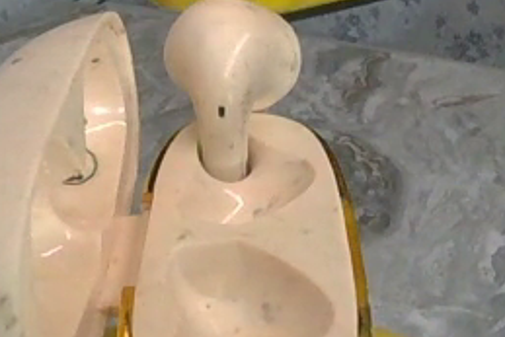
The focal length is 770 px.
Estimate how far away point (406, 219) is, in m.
0.474
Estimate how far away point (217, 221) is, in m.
0.080
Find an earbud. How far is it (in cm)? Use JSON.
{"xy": [231, 53], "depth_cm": 8.9}
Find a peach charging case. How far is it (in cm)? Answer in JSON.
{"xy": [231, 281], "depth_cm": 7.4}
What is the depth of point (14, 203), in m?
0.057
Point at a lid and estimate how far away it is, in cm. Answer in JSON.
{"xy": [28, 187], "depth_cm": 5.9}
